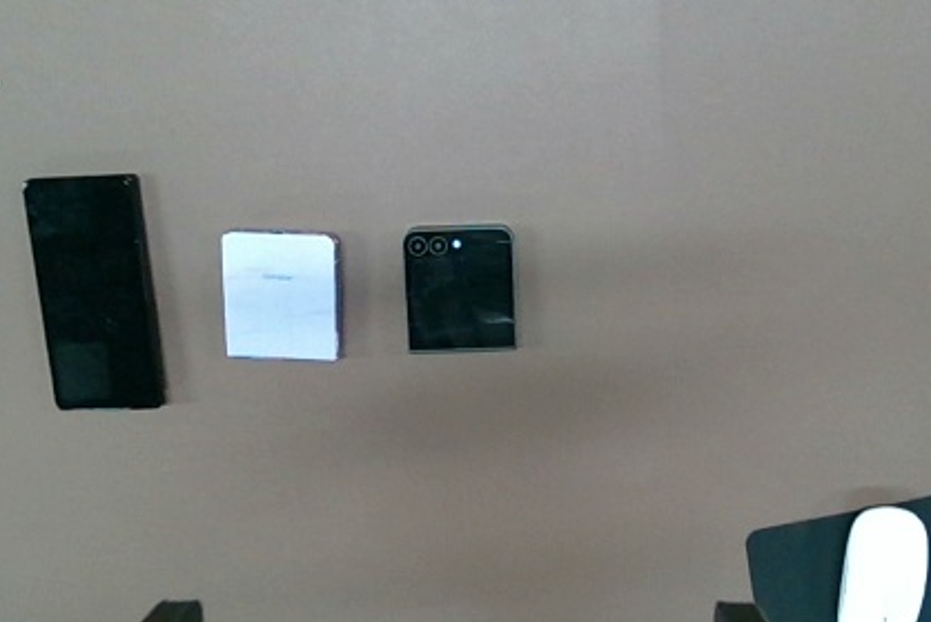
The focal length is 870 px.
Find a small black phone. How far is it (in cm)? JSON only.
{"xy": [85, 219], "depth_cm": 55.5}
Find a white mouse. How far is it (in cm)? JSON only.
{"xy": [887, 556], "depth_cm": 61.6}
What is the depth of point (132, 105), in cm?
54.7
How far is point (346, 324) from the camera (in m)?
0.585
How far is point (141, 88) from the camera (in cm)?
54.4
